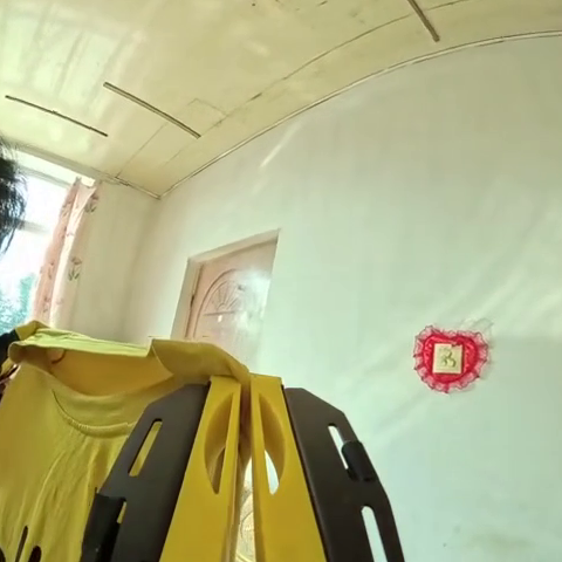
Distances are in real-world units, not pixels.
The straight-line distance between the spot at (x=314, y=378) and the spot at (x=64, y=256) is 320 centimetres.
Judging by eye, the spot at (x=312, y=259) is 199 centimetres from the camera.
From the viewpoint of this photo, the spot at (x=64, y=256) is 330 centimetres away.
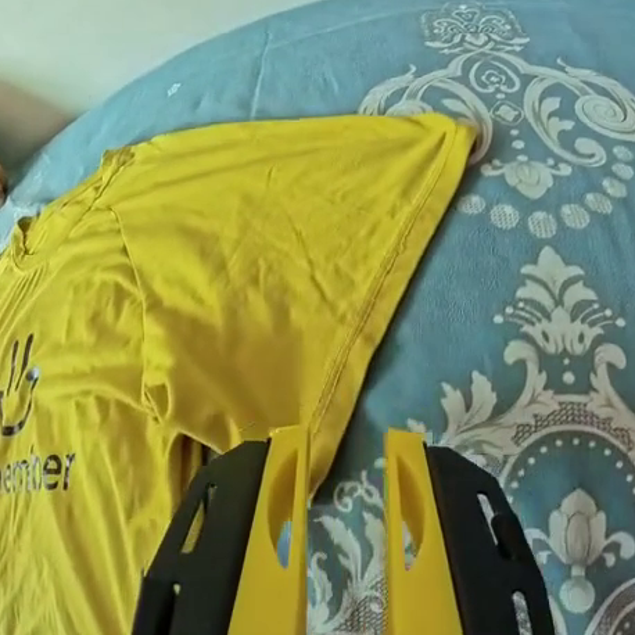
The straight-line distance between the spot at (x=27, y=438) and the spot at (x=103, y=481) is 20 centimetres.
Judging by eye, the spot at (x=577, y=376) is 21 centimetres from the camera.
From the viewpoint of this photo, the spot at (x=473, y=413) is 22 centimetres away.
